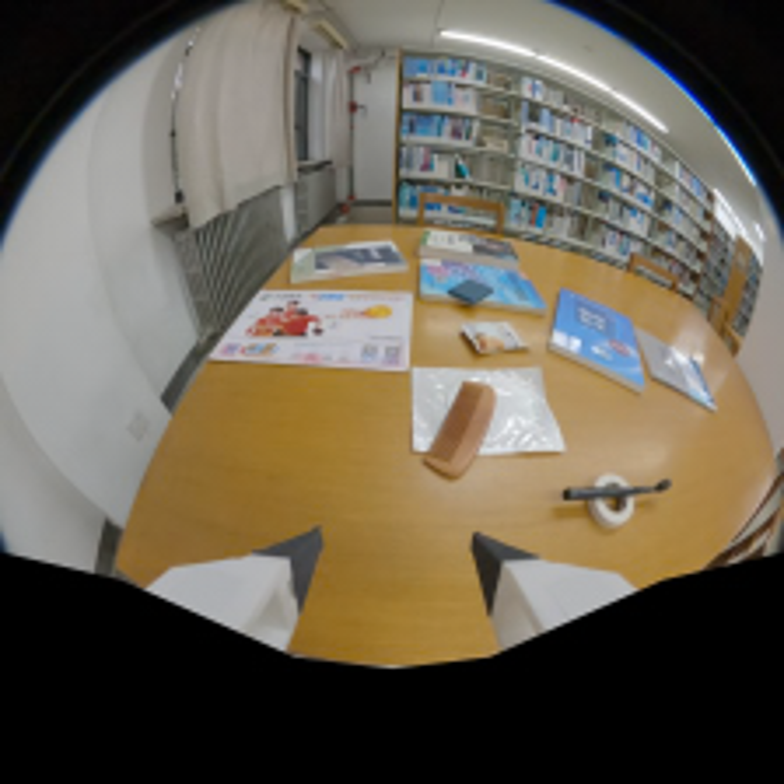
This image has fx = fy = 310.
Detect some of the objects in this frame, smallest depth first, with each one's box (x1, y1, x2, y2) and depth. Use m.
1. white tape roll: [588, 476, 634, 528], 0.253 m
2. clear plastic bag: [413, 368, 564, 455], 0.356 m
3. brown wooden comb: [424, 382, 497, 480], 0.358 m
4. small snack packet: [462, 322, 528, 354], 0.464 m
5. magazine: [210, 290, 413, 371], 0.482 m
6. blue book: [550, 290, 644, 392], 0.505 m
7. dark blue square object: [448, 280, 494, 304], 0.556 m
8. blue book: [420, 259, 546, 315], 0.580 m
9. magazine: [290, 242, 410, 284], 0.681 m
10. magazine: [420, 231, 518, 270], 0.719 m

